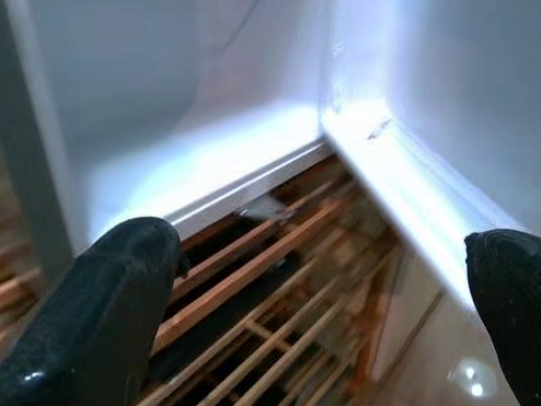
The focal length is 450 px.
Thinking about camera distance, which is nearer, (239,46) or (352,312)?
(239,46)

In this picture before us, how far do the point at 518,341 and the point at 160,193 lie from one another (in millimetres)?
344

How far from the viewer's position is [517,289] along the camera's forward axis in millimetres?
79

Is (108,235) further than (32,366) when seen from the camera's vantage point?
Yes

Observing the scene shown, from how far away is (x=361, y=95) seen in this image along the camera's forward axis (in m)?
0.460

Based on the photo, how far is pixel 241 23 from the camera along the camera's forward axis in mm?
552

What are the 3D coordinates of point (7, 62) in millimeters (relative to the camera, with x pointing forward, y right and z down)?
(215, -126, -67)

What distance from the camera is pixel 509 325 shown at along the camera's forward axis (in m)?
0.083

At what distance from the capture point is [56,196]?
0.252m

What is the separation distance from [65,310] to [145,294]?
1.7cm

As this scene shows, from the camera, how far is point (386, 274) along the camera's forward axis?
30.21 inches

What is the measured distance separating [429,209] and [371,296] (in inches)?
19.78

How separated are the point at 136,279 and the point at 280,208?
0.364 metres

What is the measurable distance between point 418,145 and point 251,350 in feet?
1.010

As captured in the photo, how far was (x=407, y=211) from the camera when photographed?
0.327 m

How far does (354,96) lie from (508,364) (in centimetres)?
40.6

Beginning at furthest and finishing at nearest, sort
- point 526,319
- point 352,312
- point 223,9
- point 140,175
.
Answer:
point 352,312, point 223,9, point 140,175, point 526,319

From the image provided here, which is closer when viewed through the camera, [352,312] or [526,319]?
[526,319]

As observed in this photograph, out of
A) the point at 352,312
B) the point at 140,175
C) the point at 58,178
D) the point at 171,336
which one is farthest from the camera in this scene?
the point at 352,312

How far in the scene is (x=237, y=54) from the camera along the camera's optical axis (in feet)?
1.861

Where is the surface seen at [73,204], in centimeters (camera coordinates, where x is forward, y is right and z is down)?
(26.1, -11.5, 0.1)

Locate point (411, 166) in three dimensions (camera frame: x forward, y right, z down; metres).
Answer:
(0.388, 0.125, -0.032)

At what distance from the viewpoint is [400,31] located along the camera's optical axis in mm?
403
